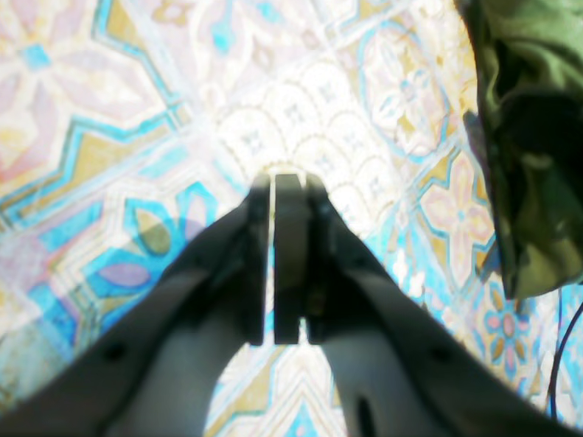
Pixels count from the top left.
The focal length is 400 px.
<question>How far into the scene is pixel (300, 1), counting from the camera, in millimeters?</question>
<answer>205 millimeters</answer>
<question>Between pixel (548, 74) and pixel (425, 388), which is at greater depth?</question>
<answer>pixel (548, 74)</answer>
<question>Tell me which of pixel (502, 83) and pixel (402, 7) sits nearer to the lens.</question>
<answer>pixel (402, 7)</answer>
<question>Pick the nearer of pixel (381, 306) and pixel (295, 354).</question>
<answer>pixel (381, 306)</answer>
